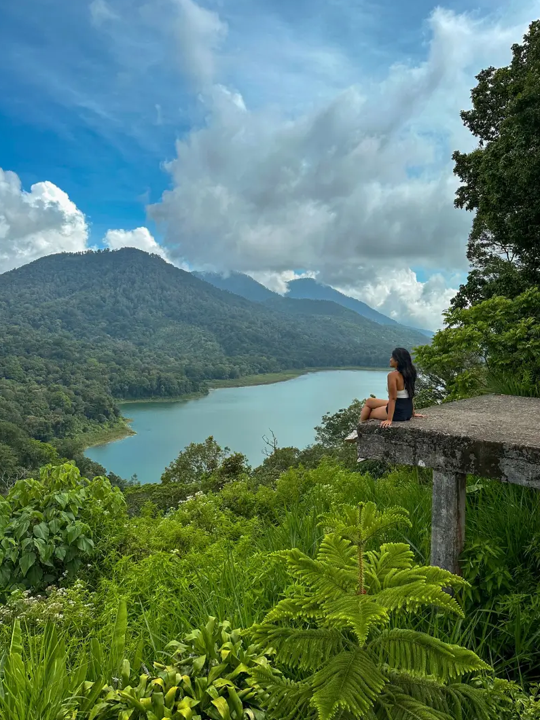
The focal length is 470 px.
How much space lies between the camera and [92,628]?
2.60 metres

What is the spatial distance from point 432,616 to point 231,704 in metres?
0.90

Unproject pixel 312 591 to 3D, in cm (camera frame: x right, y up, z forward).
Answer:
(16, -86, 176)

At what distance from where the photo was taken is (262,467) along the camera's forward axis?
705 inches

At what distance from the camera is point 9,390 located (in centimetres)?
6155

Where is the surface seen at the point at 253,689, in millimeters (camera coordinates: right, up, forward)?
(-51, -1040, 1514)

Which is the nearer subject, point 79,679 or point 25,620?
point 79,679

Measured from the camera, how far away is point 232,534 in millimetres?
4130

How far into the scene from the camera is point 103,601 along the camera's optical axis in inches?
117

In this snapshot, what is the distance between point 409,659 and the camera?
3.97 ft

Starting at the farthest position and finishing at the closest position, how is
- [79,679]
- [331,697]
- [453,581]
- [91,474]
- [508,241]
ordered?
[91,474], [508,241], [79,679], [453,581], [331,697]

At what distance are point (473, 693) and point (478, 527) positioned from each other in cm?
134

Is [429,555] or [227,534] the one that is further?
[227,534]

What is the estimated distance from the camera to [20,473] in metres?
28.9

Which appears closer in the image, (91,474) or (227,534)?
(227,534)

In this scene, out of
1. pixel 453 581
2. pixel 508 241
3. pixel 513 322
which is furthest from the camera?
pixel 508 241

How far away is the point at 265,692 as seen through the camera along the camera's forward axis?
1.44 metres

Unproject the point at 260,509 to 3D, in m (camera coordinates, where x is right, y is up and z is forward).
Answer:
(-0.10, -1.68, 5.32)

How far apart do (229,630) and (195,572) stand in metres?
0.83

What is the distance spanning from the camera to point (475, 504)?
112 inches

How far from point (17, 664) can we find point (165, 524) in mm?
2915

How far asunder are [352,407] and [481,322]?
21.2 m

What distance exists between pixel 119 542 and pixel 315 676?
3043 mm
